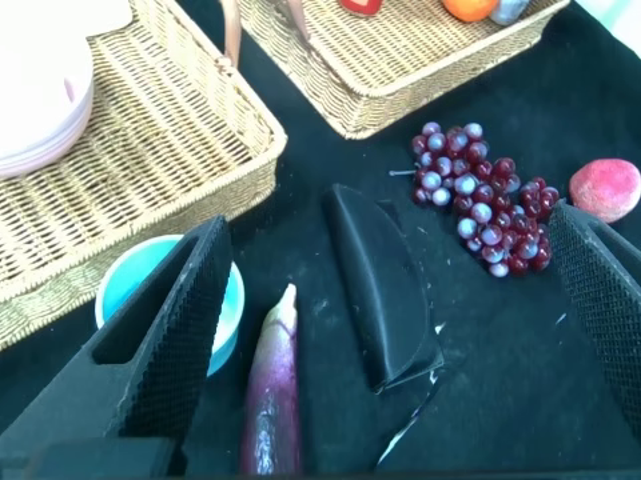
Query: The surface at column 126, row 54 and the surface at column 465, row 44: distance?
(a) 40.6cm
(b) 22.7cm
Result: (a)
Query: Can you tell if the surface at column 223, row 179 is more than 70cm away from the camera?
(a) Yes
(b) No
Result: (b)
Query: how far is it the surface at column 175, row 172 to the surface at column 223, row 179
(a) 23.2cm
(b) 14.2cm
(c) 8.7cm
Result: (c)
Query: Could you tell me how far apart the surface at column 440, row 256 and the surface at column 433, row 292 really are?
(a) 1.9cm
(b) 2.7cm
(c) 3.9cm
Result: (c)
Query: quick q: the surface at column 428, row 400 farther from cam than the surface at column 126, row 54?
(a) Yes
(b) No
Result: (b)
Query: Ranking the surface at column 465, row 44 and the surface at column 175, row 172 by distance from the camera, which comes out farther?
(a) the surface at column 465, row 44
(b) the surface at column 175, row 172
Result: (a)
